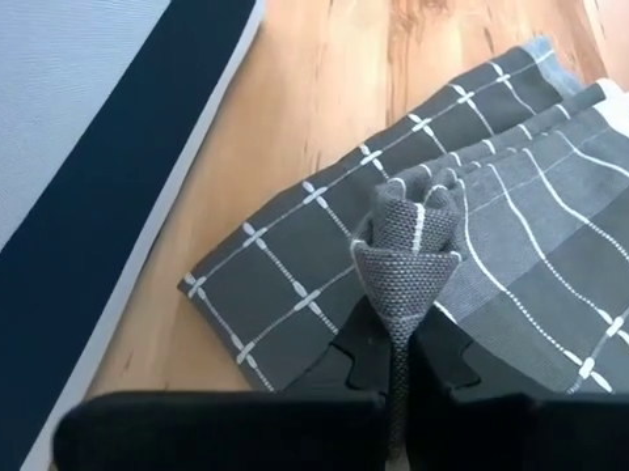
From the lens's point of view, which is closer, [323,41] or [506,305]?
[506,305]

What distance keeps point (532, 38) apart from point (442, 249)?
8.85 inches

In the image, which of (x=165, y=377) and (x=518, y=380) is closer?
(x=518, y=380)

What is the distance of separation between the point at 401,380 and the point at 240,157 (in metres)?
0.167

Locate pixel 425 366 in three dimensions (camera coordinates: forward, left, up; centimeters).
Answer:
(6.8, -1.8, -2.2)

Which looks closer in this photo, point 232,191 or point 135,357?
point 135,357

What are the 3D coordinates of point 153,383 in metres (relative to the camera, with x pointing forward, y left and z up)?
(0.169, 0.062, -0.058)

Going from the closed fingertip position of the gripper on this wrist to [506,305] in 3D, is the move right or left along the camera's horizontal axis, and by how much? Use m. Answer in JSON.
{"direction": "right", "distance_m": 0.055}

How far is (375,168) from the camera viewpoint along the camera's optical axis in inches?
7.85

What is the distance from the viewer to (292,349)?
0.536 ft

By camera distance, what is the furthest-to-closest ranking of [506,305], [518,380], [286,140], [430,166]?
[286,140] → [430,166] → [506,305] → [518,380]

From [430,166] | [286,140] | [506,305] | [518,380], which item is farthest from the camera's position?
[286,140]

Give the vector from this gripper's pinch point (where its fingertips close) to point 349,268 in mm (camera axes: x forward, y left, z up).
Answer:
(68, 4, 6)

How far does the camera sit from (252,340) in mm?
167

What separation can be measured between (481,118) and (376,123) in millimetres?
56

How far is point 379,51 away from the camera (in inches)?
10.36

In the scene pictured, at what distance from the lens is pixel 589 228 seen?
17.0 centimetres

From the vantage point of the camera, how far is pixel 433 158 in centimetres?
19.5

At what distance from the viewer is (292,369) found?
0.531ft

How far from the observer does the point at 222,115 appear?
241 millimetres

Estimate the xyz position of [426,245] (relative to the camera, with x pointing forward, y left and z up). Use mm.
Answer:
(82, -22, -2)

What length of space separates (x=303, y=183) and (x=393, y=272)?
0.431 feet

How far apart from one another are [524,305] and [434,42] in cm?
18.6

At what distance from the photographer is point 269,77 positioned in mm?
254

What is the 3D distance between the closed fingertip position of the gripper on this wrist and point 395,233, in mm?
32

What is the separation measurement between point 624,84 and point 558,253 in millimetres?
153

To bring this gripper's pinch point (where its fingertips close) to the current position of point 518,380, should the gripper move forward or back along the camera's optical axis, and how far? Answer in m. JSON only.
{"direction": "back", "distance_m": 0.047}
